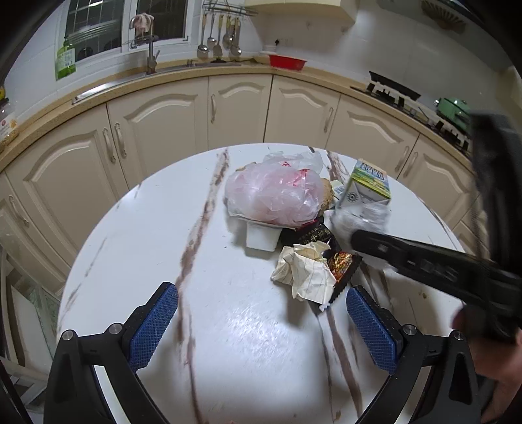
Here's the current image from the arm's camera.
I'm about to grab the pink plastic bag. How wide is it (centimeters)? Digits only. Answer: 9.5
